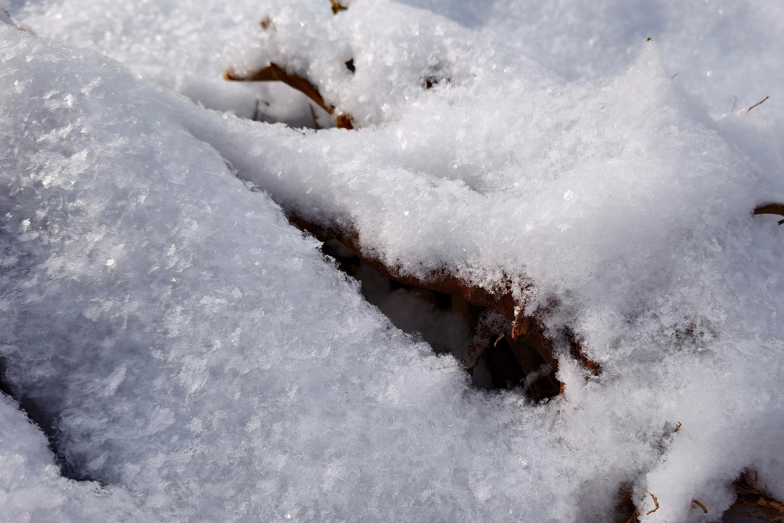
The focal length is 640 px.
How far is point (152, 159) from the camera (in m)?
0.283
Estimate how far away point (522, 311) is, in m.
0.277
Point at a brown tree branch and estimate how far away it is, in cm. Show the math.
Pixel: (292, 82)
Edge pixels: (227, 69), (353, 120)
Size in pixels = √((353 − 227)² + (120 − 69)²) = 136 px
True size ≈ 7.8 cm
Depth = focal length × true size / size in pixels = 640 × 7.8 / 136 = 36.7 cm
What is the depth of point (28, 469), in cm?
23.7
